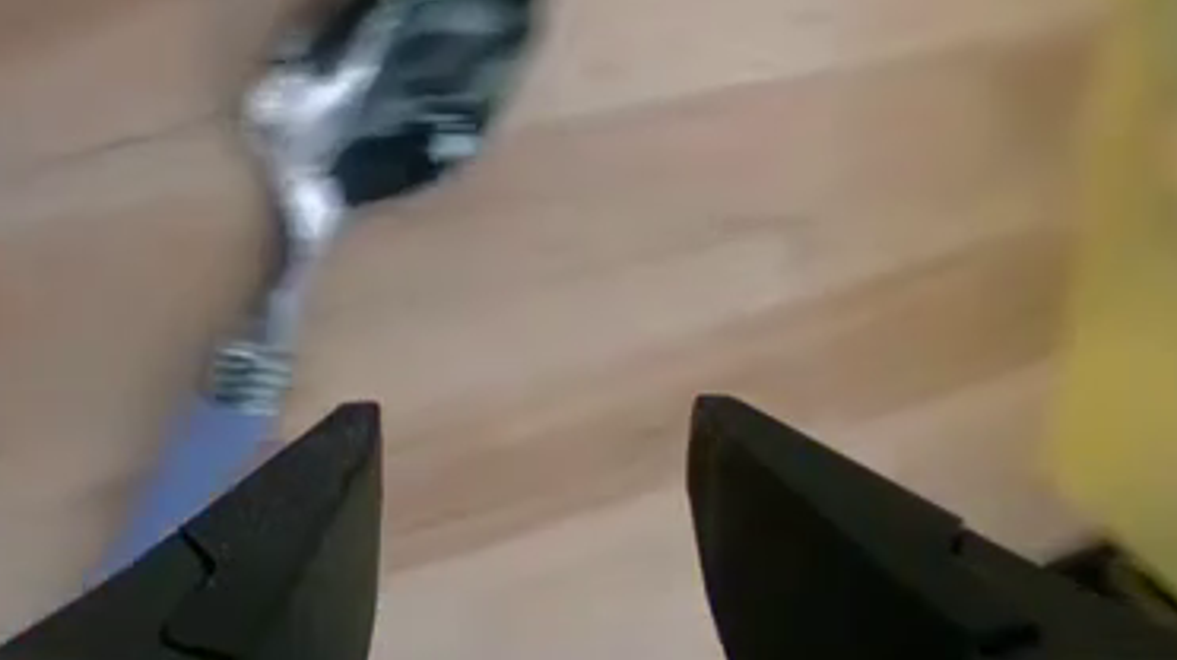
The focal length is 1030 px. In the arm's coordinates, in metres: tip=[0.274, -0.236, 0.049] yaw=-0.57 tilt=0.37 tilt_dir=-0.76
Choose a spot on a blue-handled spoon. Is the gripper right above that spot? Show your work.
Blue-handled spoon: at (344, 125)
Where the gripper would land: (370, 233)
Error right in the picture ≈ -0.005 m
Error up in the picture ≈ 0.021 m
Picture right, in the arm's axes = (cos(yaw), sin(yaw)) = (cos(-0.57), sin(-0.57)) = (0.842, -0.540)
Picture up, in the arm's axes = (-sin(yaw), cos(yaw)) = (0.540, 0.842)
Move = error right · picture right + error up · picture up = -0.005 · (0.842, -0.540) + 0.021 · (0.540, 0.842) = (0.007, 0.020) m
Target = tip + move = (0.274, -0.236) + (0.007, 0.020) = (0.281, -0.216) m
Length of the move = √(0.007² + 0.020²) = 0.021 m
Lined up (within 0.02 m)? 0.021 ≥ 0.02, so no
